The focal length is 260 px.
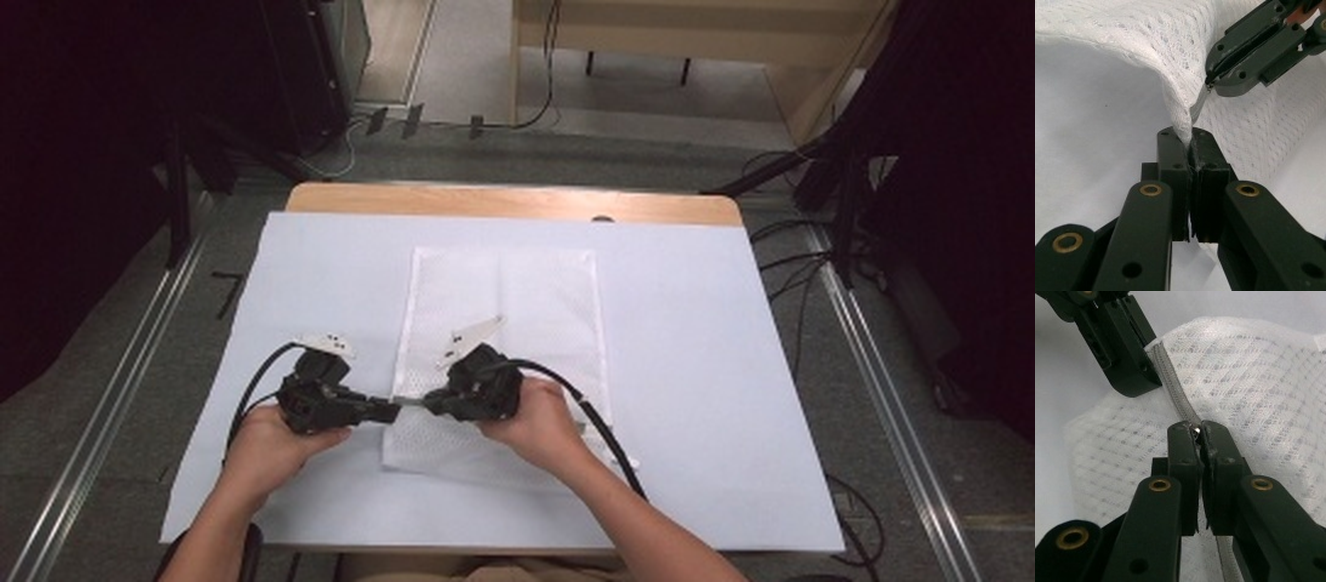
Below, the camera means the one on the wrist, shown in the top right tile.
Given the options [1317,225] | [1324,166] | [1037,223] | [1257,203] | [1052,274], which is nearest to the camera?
[1052,274]

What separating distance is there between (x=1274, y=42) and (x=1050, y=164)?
0.114 metres

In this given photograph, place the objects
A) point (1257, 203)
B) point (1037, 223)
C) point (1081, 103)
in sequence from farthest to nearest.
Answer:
point (1081, 103) → point (1037, 223) → point (1257, 203)

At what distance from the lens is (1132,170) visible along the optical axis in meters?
0.137

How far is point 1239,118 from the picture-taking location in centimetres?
17.8

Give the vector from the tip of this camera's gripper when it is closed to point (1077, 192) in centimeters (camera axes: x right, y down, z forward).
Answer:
(-4.8, 2.0, 0.8)

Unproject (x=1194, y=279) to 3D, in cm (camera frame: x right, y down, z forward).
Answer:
(0.7, 7.0, 13.7)

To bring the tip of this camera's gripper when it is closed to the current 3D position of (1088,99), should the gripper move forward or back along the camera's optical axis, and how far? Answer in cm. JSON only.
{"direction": "forward", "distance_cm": 2.4}

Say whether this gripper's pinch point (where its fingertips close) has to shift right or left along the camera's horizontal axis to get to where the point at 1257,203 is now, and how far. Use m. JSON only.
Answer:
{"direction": "right", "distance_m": 0.020}

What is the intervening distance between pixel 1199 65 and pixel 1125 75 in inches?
2.26

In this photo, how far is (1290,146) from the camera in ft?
0.660

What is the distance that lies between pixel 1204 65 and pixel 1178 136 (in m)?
0.036

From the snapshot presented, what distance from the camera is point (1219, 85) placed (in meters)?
0.113

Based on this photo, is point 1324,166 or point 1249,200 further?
point 1324,166

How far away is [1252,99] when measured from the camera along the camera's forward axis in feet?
0.615

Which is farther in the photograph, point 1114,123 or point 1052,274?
point 1114,123

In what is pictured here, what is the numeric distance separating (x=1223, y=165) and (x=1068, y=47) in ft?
0.363

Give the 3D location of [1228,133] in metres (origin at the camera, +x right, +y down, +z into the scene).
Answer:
(0.030, -0.007, 0.170)

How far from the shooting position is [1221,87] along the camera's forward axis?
0.375 ft

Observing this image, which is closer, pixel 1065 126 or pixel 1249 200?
pixel 1249 200

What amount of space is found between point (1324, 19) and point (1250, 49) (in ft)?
0.096

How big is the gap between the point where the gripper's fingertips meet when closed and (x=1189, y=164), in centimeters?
2.3

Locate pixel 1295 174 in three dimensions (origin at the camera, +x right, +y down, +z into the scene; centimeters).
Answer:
(8.2, 2.0, 19.7)

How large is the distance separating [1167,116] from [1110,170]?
48 millimetres

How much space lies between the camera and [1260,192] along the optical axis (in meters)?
0.075

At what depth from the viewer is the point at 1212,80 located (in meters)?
0.120

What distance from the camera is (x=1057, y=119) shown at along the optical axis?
0.125m
